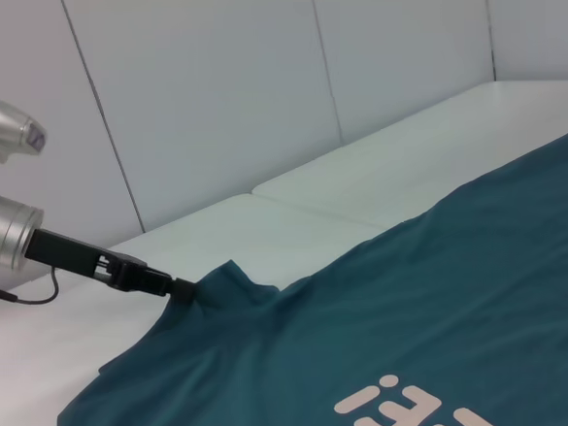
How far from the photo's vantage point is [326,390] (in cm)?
41.7

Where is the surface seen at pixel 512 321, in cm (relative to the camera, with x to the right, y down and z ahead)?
(16.9, 8.1, 44.0)

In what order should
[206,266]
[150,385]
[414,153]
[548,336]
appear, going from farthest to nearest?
[414,153] > [206,266] > [150,385] > [548,336]

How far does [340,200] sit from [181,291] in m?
0.304

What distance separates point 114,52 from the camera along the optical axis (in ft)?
2.766

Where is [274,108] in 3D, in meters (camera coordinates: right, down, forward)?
(-0.016, -0.177, 0.987)

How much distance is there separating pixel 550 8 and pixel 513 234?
0.664 meters

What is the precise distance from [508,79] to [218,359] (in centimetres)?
94.0

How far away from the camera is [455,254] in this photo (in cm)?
55.8

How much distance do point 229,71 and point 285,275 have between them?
17.29 inches

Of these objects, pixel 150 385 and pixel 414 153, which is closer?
pixel 150 385

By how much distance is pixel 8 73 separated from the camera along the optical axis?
78.2 centimetres

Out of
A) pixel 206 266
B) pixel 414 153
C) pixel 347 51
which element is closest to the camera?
pixel 206 266

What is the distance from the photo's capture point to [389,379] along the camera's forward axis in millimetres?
412

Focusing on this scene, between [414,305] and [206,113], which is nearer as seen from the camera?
[414,305]

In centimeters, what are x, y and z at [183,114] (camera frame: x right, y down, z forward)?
(-15.7, -15.2, 91.3)

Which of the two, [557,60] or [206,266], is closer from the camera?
[206,266]

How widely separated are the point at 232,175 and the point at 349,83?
27.3 cm

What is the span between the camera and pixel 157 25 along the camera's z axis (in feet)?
2.833

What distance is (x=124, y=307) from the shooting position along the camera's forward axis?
65.1 cm

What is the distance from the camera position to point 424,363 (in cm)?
42.0

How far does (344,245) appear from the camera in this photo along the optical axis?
25.66 inches

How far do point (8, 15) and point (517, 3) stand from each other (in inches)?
34.13
